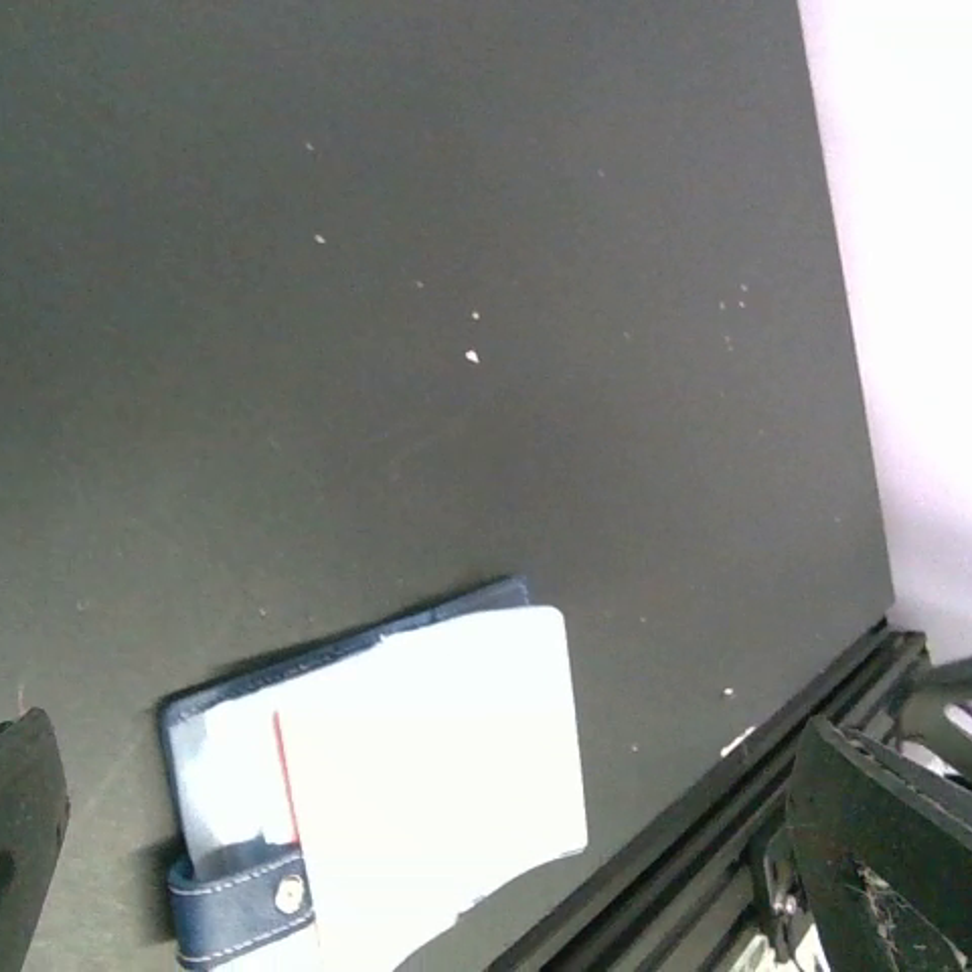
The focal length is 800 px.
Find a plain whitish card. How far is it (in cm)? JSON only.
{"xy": [432, 748], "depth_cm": 26.3}
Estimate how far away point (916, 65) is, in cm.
66.5
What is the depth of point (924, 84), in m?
0.664
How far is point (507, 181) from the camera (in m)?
0.342
